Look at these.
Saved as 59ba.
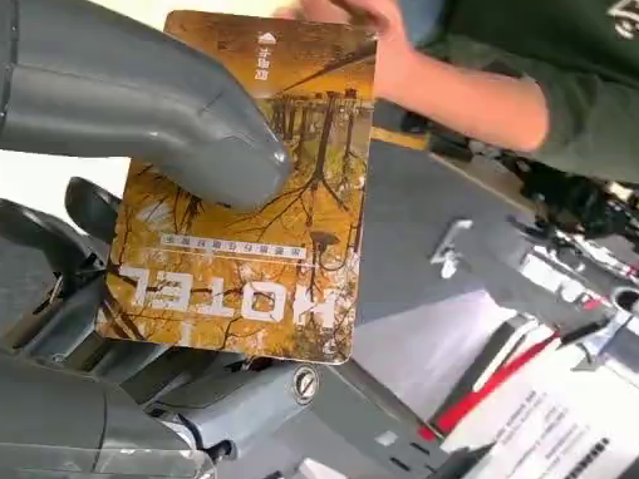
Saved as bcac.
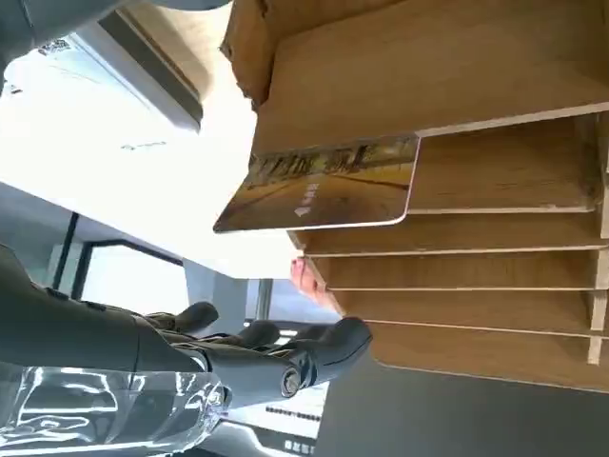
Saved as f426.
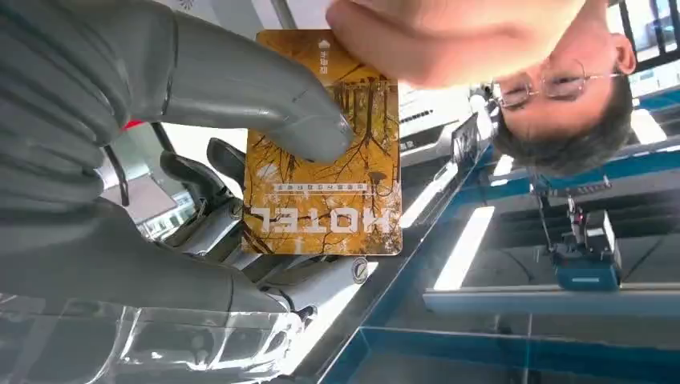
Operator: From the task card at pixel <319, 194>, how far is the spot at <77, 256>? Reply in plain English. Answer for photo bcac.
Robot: I get 3.989 metres.
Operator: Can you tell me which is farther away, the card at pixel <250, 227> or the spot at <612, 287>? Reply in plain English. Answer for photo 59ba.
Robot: Probably the spot at <612, 287>.
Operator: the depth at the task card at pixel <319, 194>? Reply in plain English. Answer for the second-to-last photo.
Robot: Approximately 0.112 metres.
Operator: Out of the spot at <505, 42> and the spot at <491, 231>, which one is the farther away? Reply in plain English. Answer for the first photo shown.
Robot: The spot at <491, 231> is the farther one.
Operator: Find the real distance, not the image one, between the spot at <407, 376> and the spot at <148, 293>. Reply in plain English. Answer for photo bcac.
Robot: Estimated: 3.699 metres.
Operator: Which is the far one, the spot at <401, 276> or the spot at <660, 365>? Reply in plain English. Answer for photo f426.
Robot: The farther one is the spot at <401, 276>.
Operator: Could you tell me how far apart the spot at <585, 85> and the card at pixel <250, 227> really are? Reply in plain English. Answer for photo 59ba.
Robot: Straight line: 0.632 metres.
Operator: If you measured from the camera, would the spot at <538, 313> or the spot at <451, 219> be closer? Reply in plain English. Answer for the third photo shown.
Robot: Going with the spot at <538, 313>.
